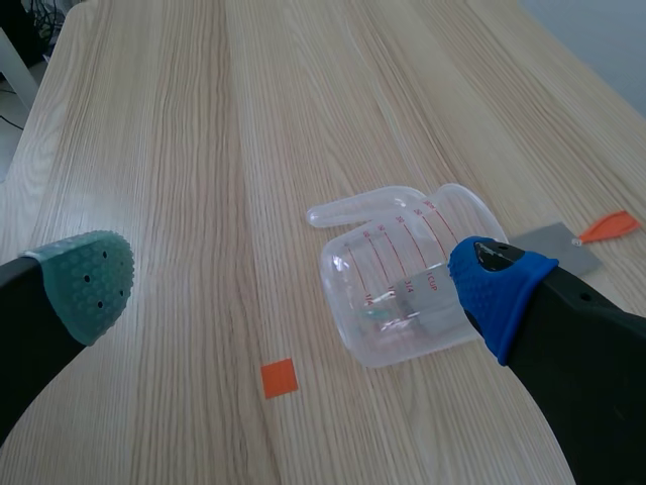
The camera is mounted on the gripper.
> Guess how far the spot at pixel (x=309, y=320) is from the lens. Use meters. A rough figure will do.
Relative to the camera, the spot at pixel (x=309, y=320) sits at a depth of 0.26 meters.
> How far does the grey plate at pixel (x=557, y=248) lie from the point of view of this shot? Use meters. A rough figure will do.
Seen from the camera, the grey plate at pixel (x=557, y=248) lies at a depth of 0.30 meters.
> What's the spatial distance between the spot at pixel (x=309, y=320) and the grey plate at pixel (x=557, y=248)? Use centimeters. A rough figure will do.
Straight-line distance, the spot at pixel (x=309, y=320) to the grey plate at pixel (x=557, y=248): 20 centimeters.
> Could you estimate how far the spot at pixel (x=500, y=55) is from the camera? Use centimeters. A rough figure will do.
The range from the camera to the spot at pixel (x=500, y=55) is 46 centimeters.
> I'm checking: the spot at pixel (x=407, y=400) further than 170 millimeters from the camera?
yes
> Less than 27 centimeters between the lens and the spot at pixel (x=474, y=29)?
no
